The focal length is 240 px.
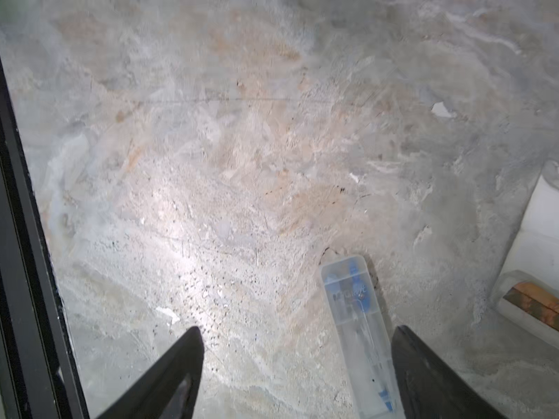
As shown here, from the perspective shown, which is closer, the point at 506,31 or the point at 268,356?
the point at 268,356

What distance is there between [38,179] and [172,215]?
13.4cm

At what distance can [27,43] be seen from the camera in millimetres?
260

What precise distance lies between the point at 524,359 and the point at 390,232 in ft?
0.51

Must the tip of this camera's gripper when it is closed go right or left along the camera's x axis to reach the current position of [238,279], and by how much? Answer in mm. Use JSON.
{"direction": "left", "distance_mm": 41}

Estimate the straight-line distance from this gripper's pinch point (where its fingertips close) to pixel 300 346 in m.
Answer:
0.12

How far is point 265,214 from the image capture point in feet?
0.72

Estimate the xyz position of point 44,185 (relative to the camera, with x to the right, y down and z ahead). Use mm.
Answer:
(-221, -21, 232)

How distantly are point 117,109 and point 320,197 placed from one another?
219 mm

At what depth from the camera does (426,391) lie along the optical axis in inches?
2.72

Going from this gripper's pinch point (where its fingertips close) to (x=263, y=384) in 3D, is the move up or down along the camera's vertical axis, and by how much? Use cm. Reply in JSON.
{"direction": "down", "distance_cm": 8.8}

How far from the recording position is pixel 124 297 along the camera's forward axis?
0.21m

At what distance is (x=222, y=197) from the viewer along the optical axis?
22.3cm

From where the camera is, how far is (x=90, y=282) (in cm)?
21.6

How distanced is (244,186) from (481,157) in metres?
0.24

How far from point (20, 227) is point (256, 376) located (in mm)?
247

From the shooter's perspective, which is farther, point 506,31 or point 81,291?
point 506,31

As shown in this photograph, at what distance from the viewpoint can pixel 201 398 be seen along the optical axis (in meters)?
0.20

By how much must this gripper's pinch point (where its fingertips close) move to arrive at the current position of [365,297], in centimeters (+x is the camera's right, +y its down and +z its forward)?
(6.7, 1.8, 9.8)

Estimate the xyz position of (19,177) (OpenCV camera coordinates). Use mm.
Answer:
(-246, -28, 235)

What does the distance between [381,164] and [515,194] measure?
13.3cm

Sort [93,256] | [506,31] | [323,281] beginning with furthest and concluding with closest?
[506,31] → [93,256] → [323,281]

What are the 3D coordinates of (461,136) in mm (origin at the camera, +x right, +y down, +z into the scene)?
(184, -69, 229)

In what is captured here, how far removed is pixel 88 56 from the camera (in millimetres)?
255

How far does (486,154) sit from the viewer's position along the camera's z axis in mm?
225

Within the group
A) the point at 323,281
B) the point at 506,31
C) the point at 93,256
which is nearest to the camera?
the point at 323,281
